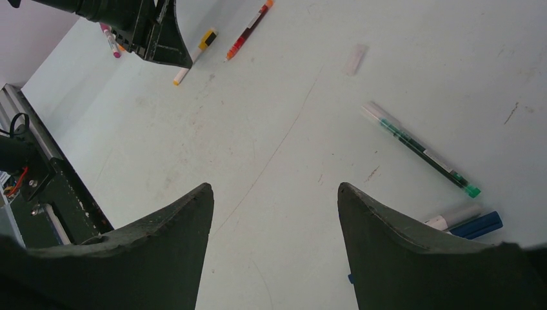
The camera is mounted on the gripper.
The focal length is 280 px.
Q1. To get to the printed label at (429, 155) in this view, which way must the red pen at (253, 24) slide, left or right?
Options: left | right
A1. right

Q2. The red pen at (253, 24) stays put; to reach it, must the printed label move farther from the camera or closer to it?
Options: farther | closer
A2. farther

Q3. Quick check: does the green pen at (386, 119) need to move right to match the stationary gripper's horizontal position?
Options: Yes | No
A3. No

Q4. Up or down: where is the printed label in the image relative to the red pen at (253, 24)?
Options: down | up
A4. down

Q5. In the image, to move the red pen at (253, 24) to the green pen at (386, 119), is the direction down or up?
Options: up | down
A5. down

